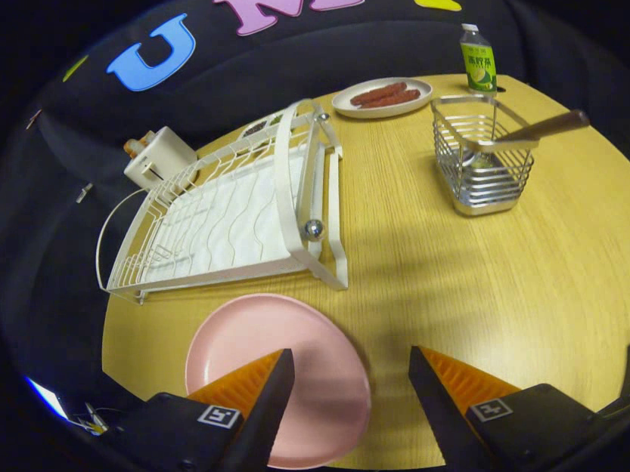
distance camera the spoon at (526, 134)
A rough figure will do. Use a full sentence.

The spoon at (526, 134) sits 116 mm from the camera.

distance camera the white dish rack at (224, 215)
A rough figure will do. Use a full sentence.

The distance from the camera to the white dish rack at (224, 215) is 360 mm.

I want to know how far the wooden table at (504, 276) is from the camera. A rough figure will do. Use a full sentence.

The wooden table at (504, 276) has a depth from the camera of 159 mm.

Distance of the surface at (319, 342) from the lens? A rough figure will do. Use a full sentence.

Relative to the camera, the surface at (319, 342) sits at a depth of 185 mm.

What depth would a depth sensor at the camera report for the surface at (513, 272)? A rough figure will do. Use a full sentence.

The z-distance from the camera to the surface at (513, 272) is 156 mm.

